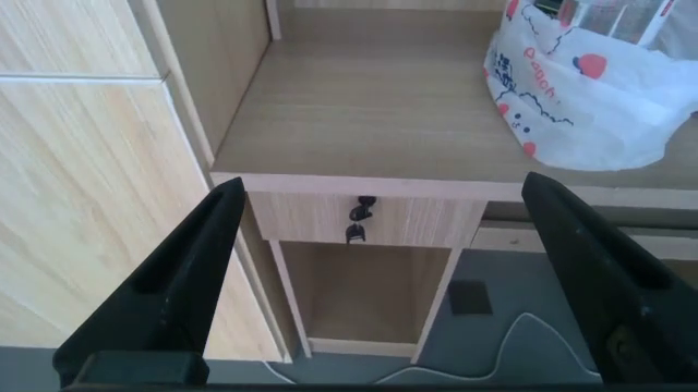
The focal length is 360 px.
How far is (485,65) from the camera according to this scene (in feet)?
1.59

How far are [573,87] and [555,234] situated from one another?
1.076 feet

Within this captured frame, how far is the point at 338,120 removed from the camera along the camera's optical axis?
1.470ft

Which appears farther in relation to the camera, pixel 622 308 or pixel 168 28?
pixel 168 28

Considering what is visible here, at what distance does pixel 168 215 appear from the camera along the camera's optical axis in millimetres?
451

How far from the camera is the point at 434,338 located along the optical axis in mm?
957

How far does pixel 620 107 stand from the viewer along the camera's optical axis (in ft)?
1.11

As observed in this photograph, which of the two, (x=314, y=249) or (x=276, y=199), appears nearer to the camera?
(x=276, y=199)

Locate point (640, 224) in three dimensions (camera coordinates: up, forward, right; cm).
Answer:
(-1.5, 45.3, 36.5)

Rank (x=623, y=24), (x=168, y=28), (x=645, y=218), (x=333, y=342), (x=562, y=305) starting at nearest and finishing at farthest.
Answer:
(x=168, y=28) → (x=623, y=24) → (x=645, y=218) → (x=333, y=342) → (x=562, y=305)

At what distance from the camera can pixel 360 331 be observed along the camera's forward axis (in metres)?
0.85

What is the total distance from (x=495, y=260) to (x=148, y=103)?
3.348 ft

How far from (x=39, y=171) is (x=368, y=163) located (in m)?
0.37

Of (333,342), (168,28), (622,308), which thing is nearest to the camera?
(622,308)

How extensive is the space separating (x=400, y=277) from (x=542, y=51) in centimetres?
65.4

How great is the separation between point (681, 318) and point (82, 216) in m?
0.56

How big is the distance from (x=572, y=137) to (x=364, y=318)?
0.63 meters

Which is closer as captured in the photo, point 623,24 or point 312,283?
point 623,24

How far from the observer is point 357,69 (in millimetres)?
524

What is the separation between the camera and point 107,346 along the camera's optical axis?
7.0cm

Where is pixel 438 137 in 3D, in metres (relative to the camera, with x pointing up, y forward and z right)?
(0.089, 0.429, 0.105)

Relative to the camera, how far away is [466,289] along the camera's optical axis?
3.400 feet

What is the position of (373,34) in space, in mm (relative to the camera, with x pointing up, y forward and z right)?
(298, 591, 37)
